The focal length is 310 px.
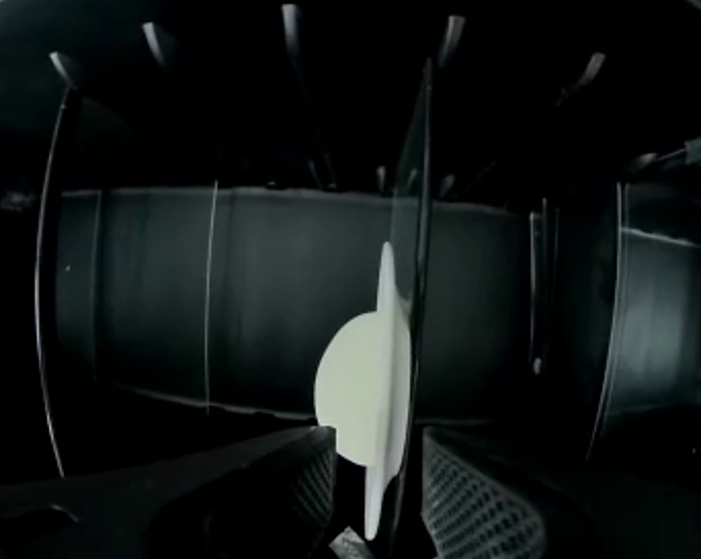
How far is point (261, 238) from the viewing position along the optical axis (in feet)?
1.267

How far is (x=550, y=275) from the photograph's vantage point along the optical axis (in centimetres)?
32.9

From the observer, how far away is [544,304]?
1.109 feet

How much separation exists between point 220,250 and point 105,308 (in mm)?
214

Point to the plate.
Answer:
(359, 383)

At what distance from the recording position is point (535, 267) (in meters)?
0.351

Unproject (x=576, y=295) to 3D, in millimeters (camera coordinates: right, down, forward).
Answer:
(239, 18, 278)

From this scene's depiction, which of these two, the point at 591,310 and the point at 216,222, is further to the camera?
the point at 216,222

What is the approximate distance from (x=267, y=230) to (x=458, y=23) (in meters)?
0.324

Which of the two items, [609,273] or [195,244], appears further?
[195,244]

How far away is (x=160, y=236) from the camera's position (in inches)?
15.61

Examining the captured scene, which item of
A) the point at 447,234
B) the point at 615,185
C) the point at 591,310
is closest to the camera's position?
the point at 615,185

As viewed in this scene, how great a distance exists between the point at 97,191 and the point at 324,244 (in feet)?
1.249

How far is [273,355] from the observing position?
38.4cm

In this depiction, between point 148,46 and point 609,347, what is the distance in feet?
1.319

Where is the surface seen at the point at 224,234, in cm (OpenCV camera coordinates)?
(-16.6, -5.9, 39.0)

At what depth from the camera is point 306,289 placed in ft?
1.252

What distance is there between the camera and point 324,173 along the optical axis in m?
0.321
